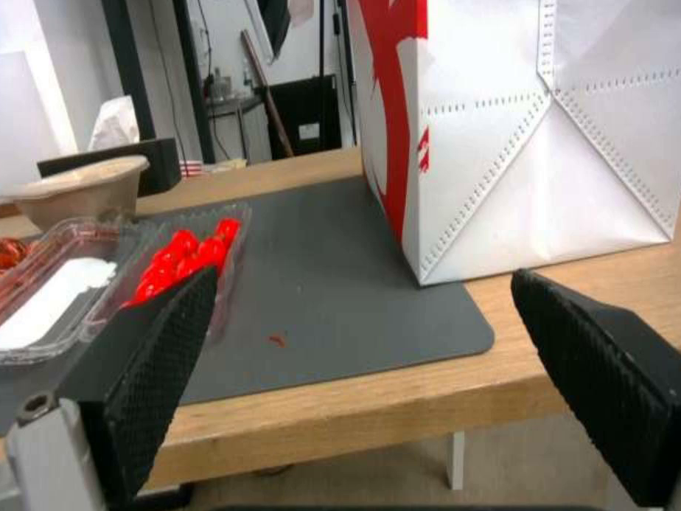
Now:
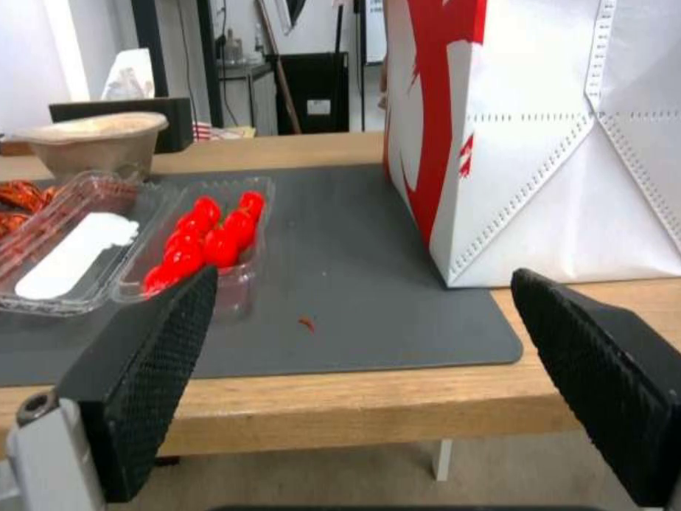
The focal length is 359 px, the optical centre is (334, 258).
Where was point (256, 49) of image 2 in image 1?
[245, 83]
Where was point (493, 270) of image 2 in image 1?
[465, 262]
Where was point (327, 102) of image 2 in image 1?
[317, 125]
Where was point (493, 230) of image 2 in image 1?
[460, 221]
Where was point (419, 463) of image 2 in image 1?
[433, 473]
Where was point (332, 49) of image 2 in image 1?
[317, 73]
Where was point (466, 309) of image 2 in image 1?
[439, 305]
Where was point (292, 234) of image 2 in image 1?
[270, 254]
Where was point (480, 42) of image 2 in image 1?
[424, 36]
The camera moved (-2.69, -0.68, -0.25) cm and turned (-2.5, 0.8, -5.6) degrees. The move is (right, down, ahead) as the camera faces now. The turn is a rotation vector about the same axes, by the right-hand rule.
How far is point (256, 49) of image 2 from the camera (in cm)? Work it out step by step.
Same point in image 1: (245, 83)
Lens distortion: small, but non-square pixels can throw off triangulation
Depth by eye ≈ 256.0 cm
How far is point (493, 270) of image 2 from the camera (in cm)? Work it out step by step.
Same point in image 1: (465, 262)
Lens distortion: small
Without the rotation = (465, 262) rotated by (2.5, -0.8, 5.6) degrees = (459, 259)
Disparity in x = 459 - 493 = -34 px
Pixels from centre = 459 - 334 = 125 px
Depth = (focal length * move right - pixels from centre * move ahead) / disparity = (359 * (-2.69) - 125 * (-0.25)) / (-34) = (-965.71 - (-31.25)) / (-34) = -934.46 / (-34) = 27.5 cm
